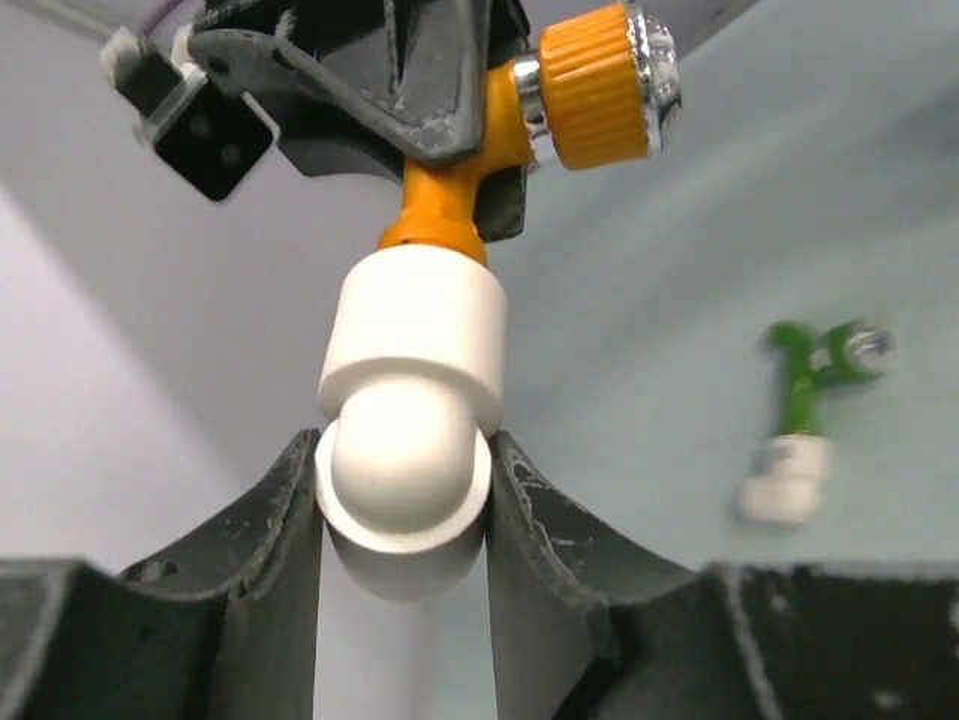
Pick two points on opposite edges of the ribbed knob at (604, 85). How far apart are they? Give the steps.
Physical span ≈ 3.3 cm
Edges: (543, 97), (677, 72)
Apparent span = √((677 - 543)² + (97 - 72)²) = 136 px
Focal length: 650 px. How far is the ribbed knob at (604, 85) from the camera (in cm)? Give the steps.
Distance from the camera = focal length × physical span / apparent span = 650 × 3.3 / 136 = 15.8 cm
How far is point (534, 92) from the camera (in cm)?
16.1
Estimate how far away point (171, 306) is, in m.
0.769
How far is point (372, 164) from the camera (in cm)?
22.3
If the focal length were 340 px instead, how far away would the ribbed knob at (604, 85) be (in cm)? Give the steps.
Distance from the camera = focal length × physical span / apparent span = 340 × 3.3 / 136 = 8.2 cm
